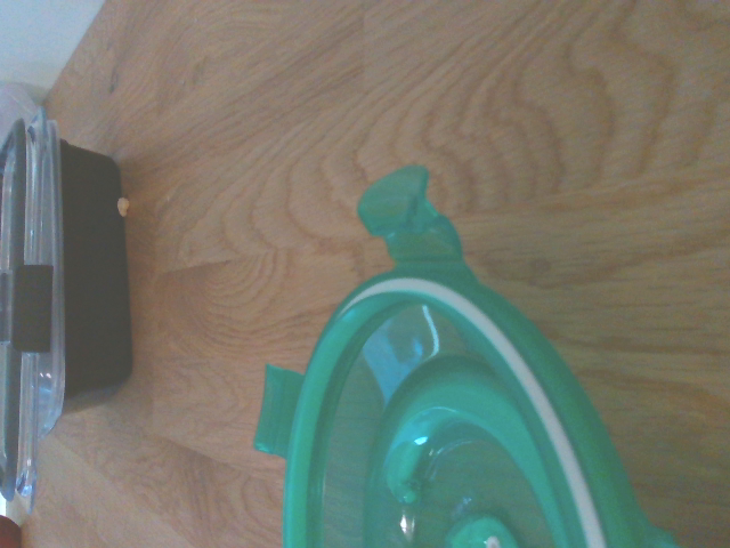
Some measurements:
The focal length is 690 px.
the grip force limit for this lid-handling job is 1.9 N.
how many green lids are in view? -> there is one green lid.
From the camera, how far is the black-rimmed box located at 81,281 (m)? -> about 0.442 m
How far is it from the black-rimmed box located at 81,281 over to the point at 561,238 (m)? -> about 0.358 m
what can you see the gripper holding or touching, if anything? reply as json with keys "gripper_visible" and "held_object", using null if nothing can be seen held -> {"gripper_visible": false, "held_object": null}
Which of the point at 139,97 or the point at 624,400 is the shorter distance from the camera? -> the point at 624,400
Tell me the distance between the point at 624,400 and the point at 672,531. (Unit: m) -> about 0.027 m
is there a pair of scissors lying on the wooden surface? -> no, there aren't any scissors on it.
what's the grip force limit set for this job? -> 1.9 N
